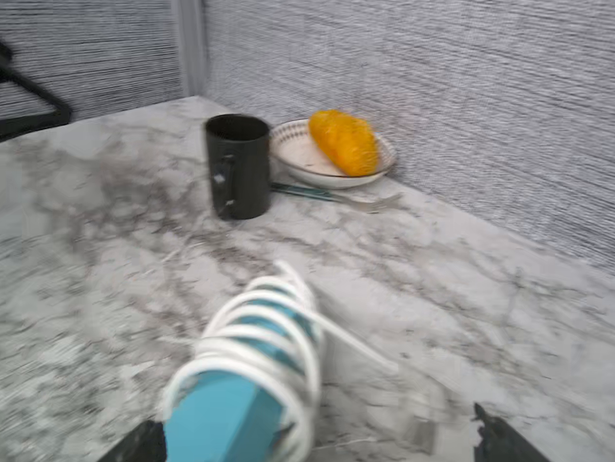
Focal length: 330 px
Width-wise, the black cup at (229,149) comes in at 70 mm.
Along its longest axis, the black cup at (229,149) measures 127 mm.
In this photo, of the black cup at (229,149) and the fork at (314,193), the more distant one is the fork.
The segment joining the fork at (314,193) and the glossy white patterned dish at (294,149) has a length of 111 mm.
